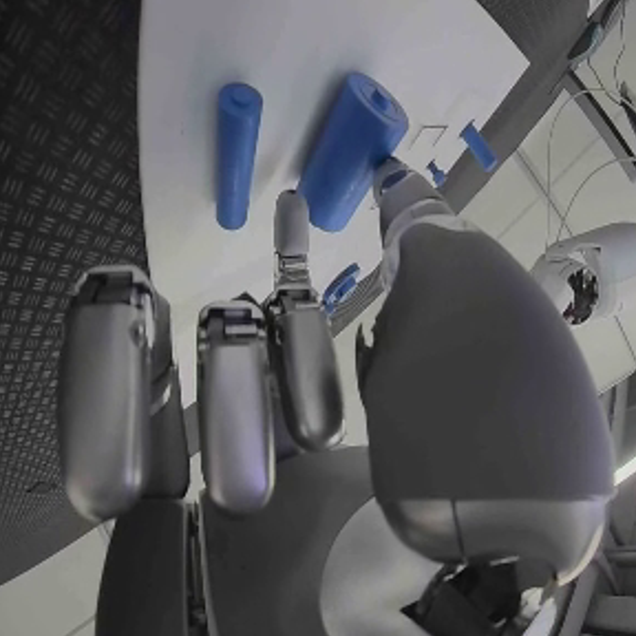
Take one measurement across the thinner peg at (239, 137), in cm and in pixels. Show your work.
Actual span ≈ 4.9 cm
Endpoints: (239, 82), (239, 228)
Span in pixels = 228 - 82 = 146 px
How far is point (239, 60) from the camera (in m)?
0.08
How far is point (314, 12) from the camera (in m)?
0.08
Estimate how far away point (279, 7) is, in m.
0.07
